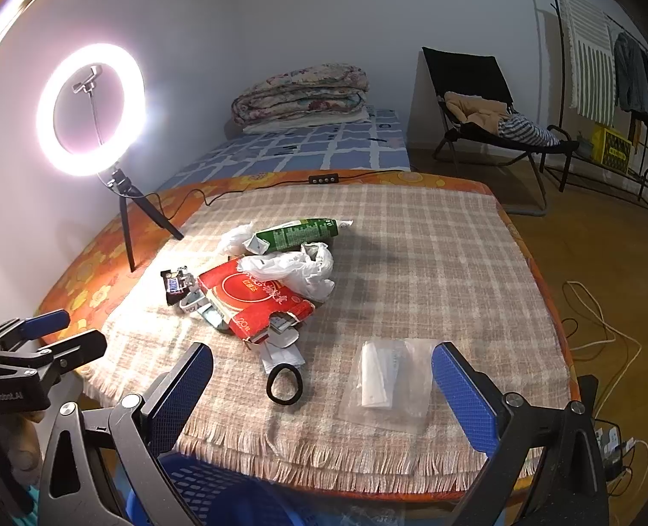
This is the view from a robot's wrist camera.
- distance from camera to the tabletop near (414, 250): 37 centimetres
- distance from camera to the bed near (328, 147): 88 centimetres
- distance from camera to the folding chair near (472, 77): 108 centimetres
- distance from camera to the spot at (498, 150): 147 centimetres
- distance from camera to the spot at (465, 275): 32 centimetres
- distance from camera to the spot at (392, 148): 80 centimetres
